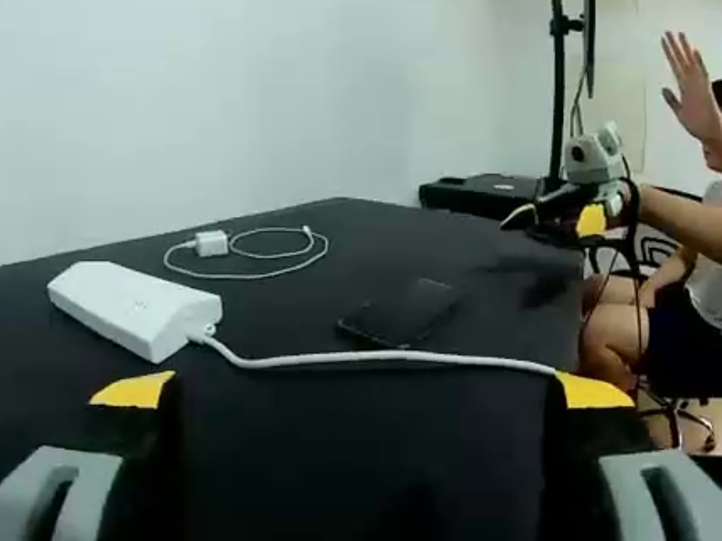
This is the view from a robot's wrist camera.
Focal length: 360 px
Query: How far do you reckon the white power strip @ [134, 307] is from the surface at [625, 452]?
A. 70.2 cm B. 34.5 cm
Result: B
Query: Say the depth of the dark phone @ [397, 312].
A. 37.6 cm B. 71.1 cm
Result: A
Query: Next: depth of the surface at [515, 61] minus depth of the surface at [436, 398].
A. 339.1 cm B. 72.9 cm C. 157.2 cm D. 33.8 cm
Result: C
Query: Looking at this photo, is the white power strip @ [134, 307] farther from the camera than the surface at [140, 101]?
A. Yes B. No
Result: B
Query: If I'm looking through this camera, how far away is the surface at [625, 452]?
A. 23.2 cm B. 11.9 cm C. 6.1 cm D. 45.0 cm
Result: C
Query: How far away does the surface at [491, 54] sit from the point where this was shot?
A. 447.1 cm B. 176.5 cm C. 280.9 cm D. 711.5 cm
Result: B
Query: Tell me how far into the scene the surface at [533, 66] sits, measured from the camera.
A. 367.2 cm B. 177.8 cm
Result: B
